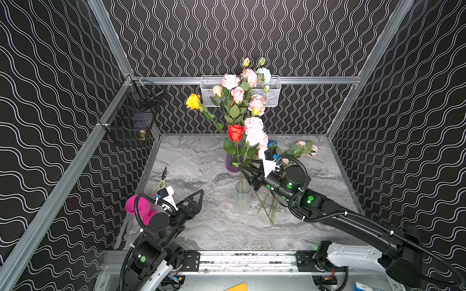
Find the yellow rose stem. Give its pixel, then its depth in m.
(193, 100), 0.777 m
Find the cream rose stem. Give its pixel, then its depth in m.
(217, 90), 0.810 m
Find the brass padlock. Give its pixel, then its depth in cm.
(142, 132), 83.0 cm
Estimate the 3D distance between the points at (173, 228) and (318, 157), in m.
0.912
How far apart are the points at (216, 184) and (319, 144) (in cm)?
70.9
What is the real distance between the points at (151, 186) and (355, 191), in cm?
112.5
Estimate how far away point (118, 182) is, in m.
0.858
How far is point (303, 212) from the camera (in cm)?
52.2
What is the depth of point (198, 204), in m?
0.635
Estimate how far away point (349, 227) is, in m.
0.465
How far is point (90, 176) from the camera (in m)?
0.685
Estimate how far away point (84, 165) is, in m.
0.614
